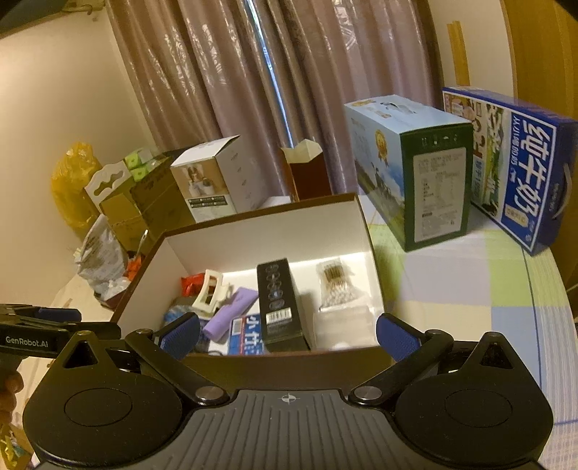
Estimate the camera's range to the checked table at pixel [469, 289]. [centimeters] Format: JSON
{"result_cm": 32.7}
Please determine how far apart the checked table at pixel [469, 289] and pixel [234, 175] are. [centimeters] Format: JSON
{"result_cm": 50.2}
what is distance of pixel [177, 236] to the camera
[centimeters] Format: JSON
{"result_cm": 45.6}
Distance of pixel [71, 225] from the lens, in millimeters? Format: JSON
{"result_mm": 1238}
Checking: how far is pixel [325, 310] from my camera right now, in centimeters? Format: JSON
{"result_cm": 37.5}
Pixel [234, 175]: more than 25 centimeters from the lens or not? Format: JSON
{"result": true}
